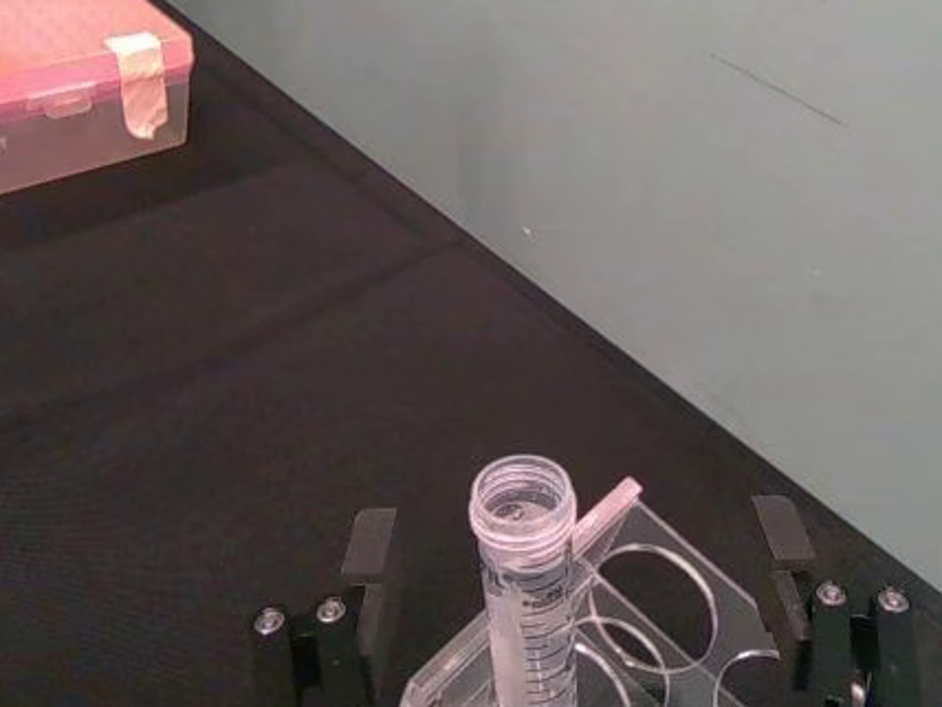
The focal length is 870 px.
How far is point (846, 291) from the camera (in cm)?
68.5
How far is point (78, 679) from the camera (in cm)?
22.2
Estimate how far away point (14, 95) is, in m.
0.32
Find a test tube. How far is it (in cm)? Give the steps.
Pixel: (522, 492)
Opposite edges: (483, 585), (571, 585)
Size in pixels = 571 - 483 = 88 px
Real size ≈ 1.5 cm
Distance = focal length × real size / size in pixels = 870 × 1.5 / 88 = 14.8 cm
